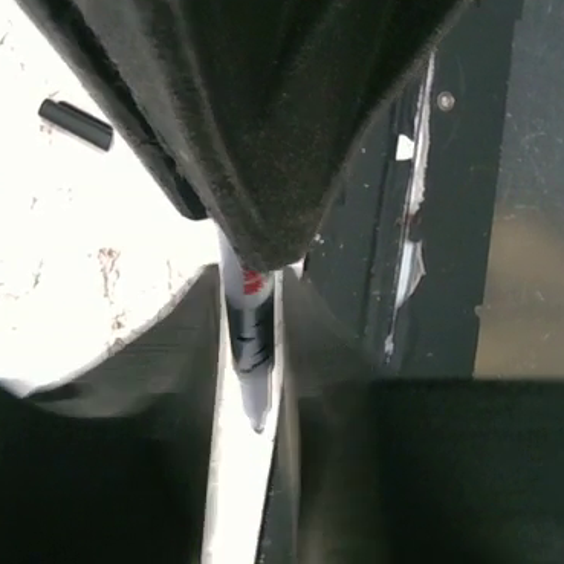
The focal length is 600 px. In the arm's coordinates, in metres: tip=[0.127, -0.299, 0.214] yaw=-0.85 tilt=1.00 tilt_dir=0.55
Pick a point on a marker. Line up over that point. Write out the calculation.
Marker: at (248, 289)
Going straight down, the gripper lands at: (176, 273)
Error right in the picture ≈ -0.008 m (as if seen from straight overhead; perspective puts the point's pixel right of the landing spot)
Error up in the picture ≈ -0.001 m
Picture right, in the arm's axes = (cos(yaw), sin(yaw)) = (cos(-0.85), sin(-0.85)) = (0.660, -0.751)
Picture up, in the arm's axes = (-sin(yaw), cos(yaw)) = (0.751, 0.660)
Move = error right · picture right + error up · picture up = -0.008 · (0.660, -0.751) + (-0.001) · (0.751, 0.660) = (-0.006, 0.005) m
New position = tip + move = (0.127, -0.299) + (-0.006, 0.005) = (0.121, -0.294) m
Length of the move = √((-0.006)² + 0.005²) = 0.008 m
Lined up before the move (within 0.02 m)? 0.008 < 0.02, so yes
